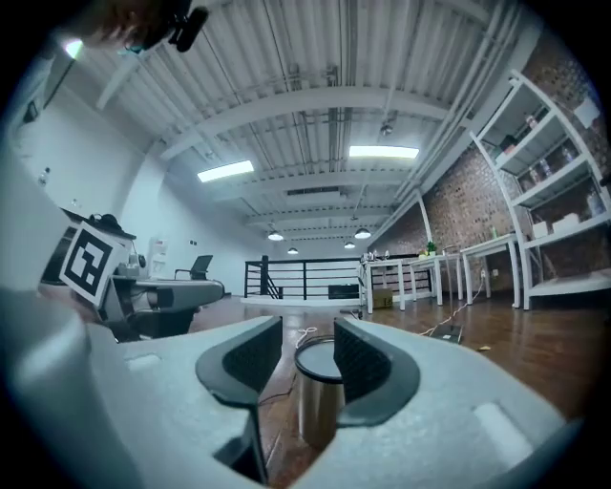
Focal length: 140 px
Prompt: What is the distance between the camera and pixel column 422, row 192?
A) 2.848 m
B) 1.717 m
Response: A)

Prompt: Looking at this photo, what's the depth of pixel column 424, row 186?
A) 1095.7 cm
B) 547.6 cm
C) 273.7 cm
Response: C)

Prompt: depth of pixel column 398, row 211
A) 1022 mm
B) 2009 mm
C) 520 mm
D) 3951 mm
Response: D)

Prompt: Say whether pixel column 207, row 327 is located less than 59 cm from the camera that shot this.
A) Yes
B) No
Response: B)

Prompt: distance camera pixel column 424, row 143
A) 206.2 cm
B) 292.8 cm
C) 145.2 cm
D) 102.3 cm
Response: A)

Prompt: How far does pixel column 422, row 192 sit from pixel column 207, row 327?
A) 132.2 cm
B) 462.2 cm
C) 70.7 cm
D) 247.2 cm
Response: B)

